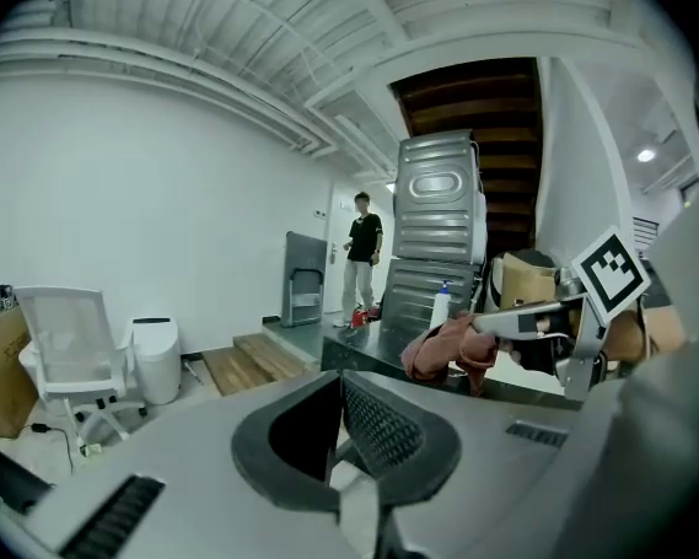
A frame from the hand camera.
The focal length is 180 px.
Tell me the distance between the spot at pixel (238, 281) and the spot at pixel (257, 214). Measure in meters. 0.763 m
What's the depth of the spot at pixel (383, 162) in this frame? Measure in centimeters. 248.2 cm
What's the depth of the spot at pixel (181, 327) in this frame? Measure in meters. 1.317 m
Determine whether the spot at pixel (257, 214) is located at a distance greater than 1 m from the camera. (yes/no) yes
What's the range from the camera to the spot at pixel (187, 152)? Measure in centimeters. 114.1 cm
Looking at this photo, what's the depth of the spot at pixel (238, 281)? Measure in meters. 1.757 m
